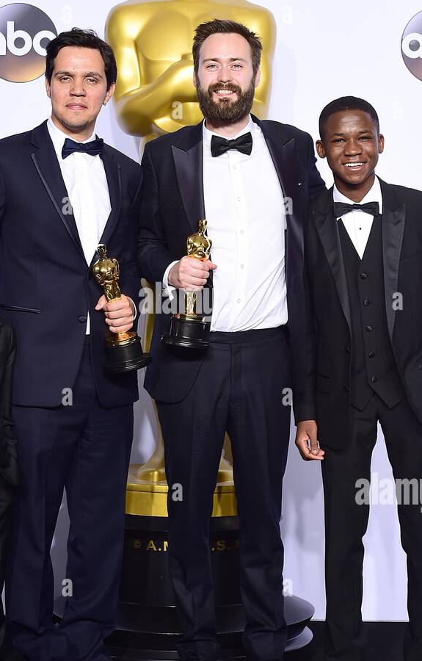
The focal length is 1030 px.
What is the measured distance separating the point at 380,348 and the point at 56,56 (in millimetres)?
1282

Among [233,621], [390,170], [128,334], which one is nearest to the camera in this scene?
[128,334]

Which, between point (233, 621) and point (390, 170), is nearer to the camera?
point (233, 621)

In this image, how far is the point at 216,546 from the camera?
355 cm

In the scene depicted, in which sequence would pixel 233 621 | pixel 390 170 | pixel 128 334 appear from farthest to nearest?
pixel 390 170 → pixel 233 621 → pixel 128 334

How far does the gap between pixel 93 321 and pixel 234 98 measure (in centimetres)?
76

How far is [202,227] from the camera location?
9.49ft

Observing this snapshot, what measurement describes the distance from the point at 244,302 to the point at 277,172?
0.41 meters

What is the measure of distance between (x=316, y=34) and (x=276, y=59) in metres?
0.20

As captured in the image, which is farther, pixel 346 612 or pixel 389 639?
pixel 389 639

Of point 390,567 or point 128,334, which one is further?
point 390,567

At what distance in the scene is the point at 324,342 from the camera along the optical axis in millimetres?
3096

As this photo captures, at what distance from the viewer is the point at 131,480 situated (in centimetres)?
369

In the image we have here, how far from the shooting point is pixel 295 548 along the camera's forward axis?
14.4ft

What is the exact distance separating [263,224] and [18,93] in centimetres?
173

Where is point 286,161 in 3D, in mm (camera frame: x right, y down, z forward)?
(227, -508, 3119)

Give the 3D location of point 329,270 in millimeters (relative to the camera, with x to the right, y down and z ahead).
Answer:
(351, -177, 3074)

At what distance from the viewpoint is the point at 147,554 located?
3553 millimetres

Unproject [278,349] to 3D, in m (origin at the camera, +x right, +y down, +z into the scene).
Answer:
(0.20, 0.06, 3.07)

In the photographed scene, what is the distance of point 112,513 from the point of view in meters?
3.18

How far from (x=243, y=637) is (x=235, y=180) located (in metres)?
1.39

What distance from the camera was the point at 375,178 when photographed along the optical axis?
3.16 meters

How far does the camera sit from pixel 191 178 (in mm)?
3043
